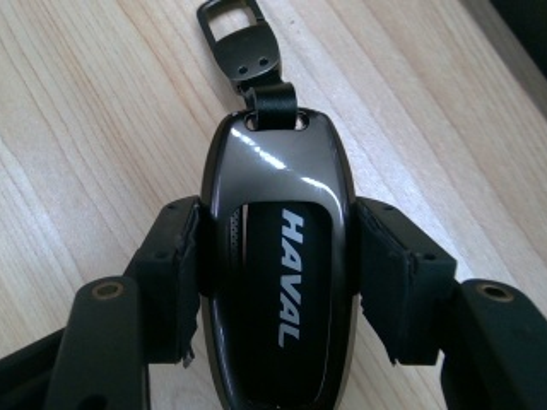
What distance is the key fob located at (277, 257) from the camera at? Measure in centimetres. About 8.5 cm.
depth of the pale wooden tabletop located at (12, 128)
Measure in centimetres. About 13.4 cm.
For this image, is the spot at pixel (329, 171) less than 5.3 cm away from the camera? Write 1 for yes and 0 for no. 0
Need depth of the spot at pixel (464, 265) from the camera. Measure in centimetres. About 13.3 cm.
Please tell me the depth of the spot at pixel (204, 270) as seen from the camera. Measure in centimetres. About 8.9 cm.
I want to know how far the spot at pixel (462, 393) is from the camera. Measure in centimetres. About 6.4 cm.
what's the real distance the key fob located at (277, 257) to the pale wooden tabletop located at (12, 128)
Measure in centimetres. About 11.9 cm.
